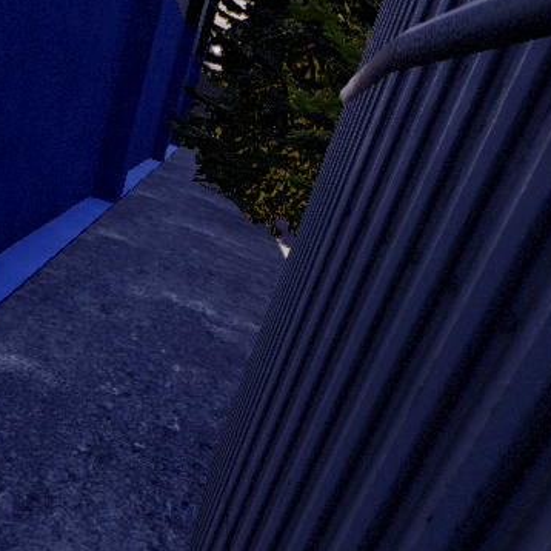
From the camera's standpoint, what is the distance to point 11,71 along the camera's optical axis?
16.1ft

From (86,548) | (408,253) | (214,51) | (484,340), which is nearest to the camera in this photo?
(484,340)

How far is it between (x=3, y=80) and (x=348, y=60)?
913 cm

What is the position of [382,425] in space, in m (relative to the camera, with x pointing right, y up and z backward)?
(0.22, -0.31, -1.01)

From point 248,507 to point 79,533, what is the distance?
160cm

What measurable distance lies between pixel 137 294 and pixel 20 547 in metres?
4.09

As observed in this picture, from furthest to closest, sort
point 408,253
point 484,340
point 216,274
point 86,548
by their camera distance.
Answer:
point 216,274, point 86,548, point 408,253, point 484,340

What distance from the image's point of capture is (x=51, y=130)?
21.8 feet

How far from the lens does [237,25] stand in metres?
13.4

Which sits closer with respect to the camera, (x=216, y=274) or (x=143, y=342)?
(x=143, y=342)

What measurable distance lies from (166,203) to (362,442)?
12.2m

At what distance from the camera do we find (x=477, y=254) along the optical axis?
2.92 ft

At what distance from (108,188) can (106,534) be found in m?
8.69

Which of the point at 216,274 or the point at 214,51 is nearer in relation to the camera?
the point at 216,274

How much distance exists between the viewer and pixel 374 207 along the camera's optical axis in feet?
4.70

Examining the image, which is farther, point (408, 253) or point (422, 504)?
point (408, 253)

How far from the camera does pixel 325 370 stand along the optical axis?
1405mm

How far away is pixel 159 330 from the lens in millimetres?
5615

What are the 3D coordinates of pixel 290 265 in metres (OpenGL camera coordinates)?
(0.08, 0.05, -2.86)

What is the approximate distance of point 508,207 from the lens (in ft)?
2.79

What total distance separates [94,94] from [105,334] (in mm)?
5148

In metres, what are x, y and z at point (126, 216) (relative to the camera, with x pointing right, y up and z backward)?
(-3.08, 1.19, -10.07)

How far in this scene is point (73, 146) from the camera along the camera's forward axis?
7.96 meters
